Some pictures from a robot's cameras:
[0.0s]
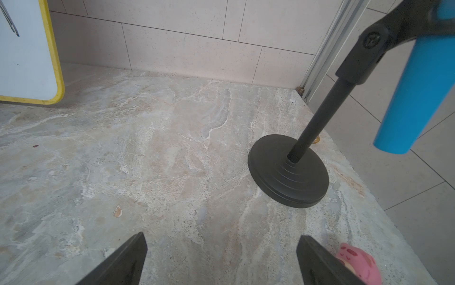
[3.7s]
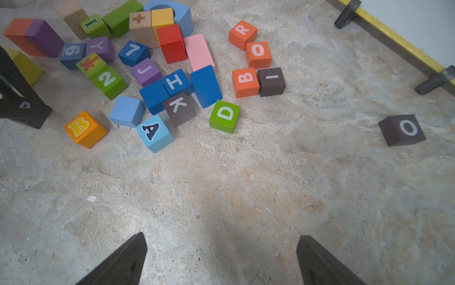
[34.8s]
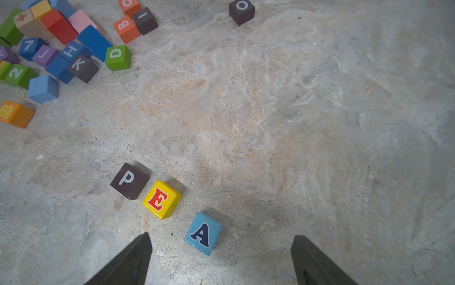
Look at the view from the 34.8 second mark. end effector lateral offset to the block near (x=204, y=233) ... 1.8 cm left.
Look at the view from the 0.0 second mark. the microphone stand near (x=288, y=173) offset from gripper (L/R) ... 9.1 cm right.
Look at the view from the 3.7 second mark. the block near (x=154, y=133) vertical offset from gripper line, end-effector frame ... 2.4 cm up.
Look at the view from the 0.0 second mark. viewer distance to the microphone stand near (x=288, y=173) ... 21.9 cm.
